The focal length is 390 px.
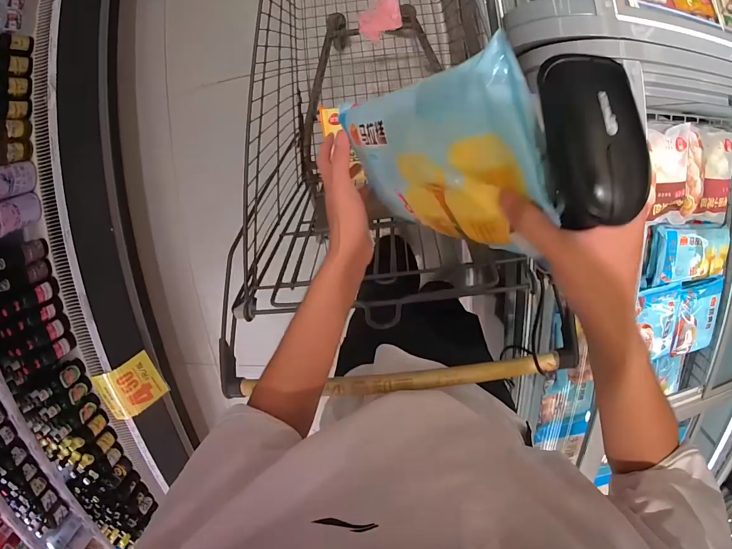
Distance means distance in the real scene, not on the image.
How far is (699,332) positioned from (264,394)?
1215 mm

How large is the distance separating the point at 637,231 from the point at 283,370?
1.113 feet

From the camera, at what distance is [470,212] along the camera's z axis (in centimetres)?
26.7

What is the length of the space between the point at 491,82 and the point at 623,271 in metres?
0.14

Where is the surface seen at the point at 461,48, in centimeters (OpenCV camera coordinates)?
(21.4, -50.4, 73.9)

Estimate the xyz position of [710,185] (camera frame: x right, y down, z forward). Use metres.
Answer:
(0.916, -0.205, 0.690)

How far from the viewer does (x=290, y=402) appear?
36.8 centimetres

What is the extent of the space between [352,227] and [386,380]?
0.759ft

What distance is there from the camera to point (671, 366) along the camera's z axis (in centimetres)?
98.2

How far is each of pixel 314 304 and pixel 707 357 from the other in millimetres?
1283

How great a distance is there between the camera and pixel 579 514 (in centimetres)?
23.1

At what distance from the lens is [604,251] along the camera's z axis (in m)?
0.20

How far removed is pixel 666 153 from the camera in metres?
0.68

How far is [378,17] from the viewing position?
775 mm

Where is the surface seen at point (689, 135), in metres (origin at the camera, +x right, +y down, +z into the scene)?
(0.810, -0.321, 0.658)

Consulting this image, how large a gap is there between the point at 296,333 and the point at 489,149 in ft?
0.86

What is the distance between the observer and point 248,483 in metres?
0.24

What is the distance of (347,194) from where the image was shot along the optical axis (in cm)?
37.3
